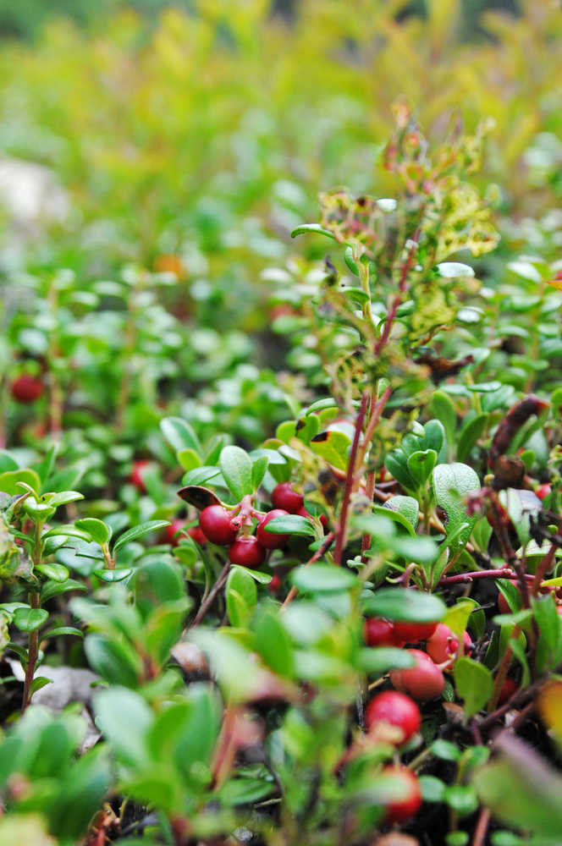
Taking the green leaf located at x=404, y=605 as the reference, the spot at pixel x=432, y=437 is farther away by 5.0 cm.
The 3D distance between the ripe cranberry located at x=420, y=678 and the reddish stem located at x=349, y=481 comes to 3.5 cm.
The segment joining the green leaf located at x=404, y=605 and the spot at pixel x=123, y=726 has a length of 4.4 cm.
In camera coordinates, the ripe cranberry located at x=420, y=678 has a depth of 16.1 cm.
Along the viewing axis, the spot at pixel x=0, y=713 lies beyond the spot at pixel x=123, y=726 by 7.3 cm.
In camera coordinates, the reddish stem located at x=349, y=481 has a depth of 15.6 cm.
